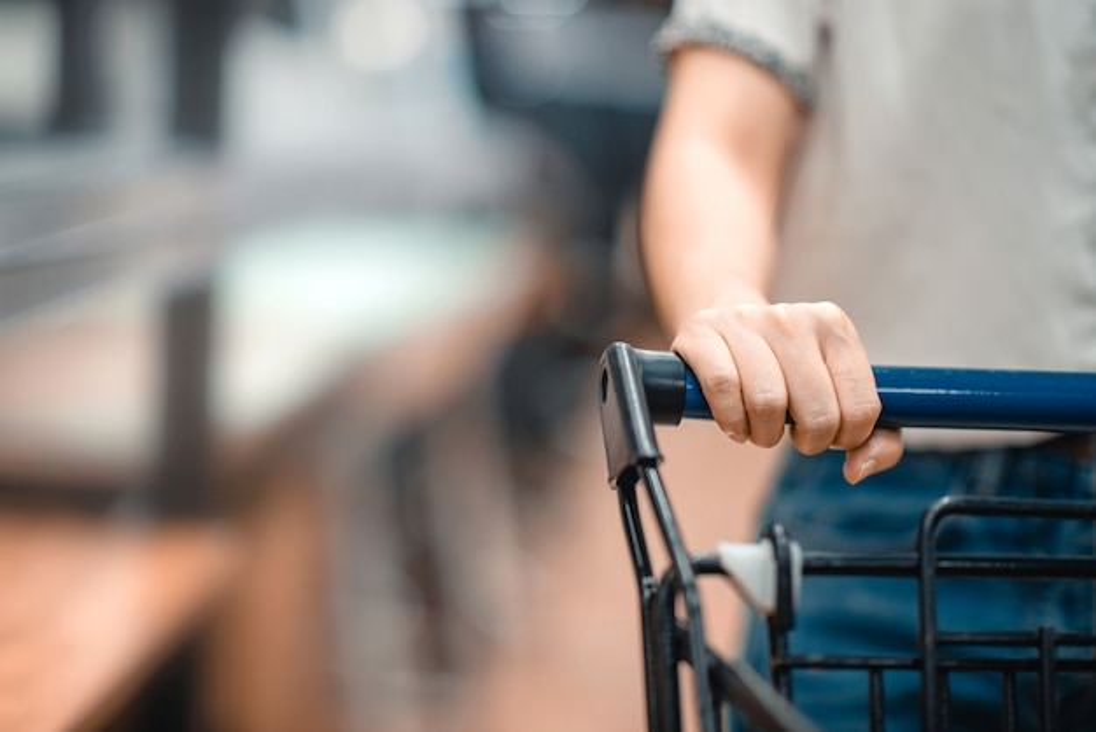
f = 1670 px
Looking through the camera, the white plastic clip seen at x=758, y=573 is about 73.7 centimeters away.
